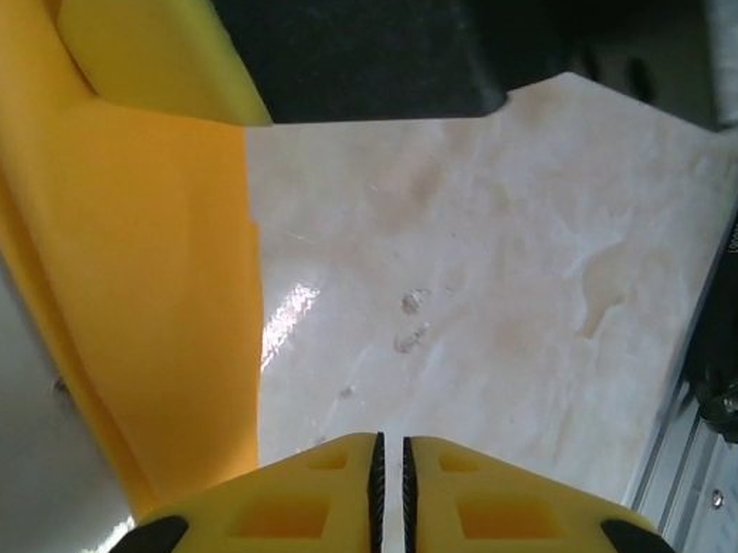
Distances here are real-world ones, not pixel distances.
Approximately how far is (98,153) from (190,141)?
17 millimetres

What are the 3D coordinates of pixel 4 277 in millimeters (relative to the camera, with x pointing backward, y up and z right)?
(-94, 0, -60)

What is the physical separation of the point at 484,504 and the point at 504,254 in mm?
114

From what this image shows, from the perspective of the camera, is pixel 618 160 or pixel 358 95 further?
pixel 618 160

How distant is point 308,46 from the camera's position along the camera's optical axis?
74 mm

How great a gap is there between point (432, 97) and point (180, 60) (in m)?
0.036

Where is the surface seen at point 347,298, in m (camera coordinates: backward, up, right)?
(-0.138, -0.005, -0.005)

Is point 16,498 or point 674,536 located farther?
point 674,536

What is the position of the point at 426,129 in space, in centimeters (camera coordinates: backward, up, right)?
(-15.3, 4.1, 1.6)

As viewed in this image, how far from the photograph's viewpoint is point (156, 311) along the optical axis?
108 mm

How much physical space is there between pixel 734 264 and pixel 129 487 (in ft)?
0.993

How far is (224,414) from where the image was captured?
0.118m

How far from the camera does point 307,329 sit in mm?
131

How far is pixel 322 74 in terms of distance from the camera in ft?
0.249

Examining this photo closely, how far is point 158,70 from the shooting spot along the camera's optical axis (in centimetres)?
8.3

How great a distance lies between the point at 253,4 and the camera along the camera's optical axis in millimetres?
71

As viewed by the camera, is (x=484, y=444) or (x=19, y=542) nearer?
(x=19, y=542)

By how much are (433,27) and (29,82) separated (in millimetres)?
67

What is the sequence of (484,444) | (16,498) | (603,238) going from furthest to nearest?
(603,238)
(484,444)
(16,498)

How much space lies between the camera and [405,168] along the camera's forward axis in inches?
5.85

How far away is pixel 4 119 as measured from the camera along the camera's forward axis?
0.295 feet

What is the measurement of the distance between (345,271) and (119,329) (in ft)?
0.175

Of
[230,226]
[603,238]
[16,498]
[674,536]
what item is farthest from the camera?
[674,536]
